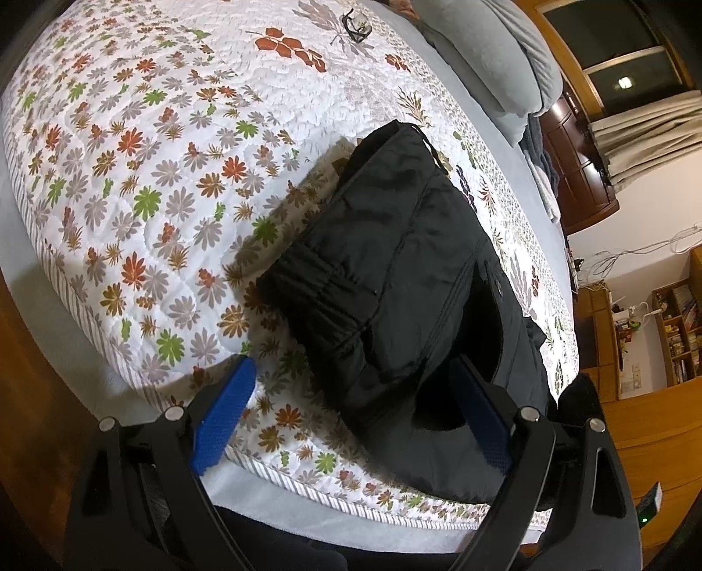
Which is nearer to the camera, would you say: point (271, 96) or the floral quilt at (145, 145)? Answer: the floral quilt at (145, 145)
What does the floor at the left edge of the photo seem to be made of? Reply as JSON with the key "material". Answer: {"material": "wood"}
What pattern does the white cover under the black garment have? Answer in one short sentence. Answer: It has a print of small leaves and flowers in red, brown, green and grey.
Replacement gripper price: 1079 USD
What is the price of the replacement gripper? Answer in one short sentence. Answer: The replacement gripper costs 1079 USD.
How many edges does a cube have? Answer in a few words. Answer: Twelve edges
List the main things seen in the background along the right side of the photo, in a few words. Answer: window, curtain, loose cables, shelves
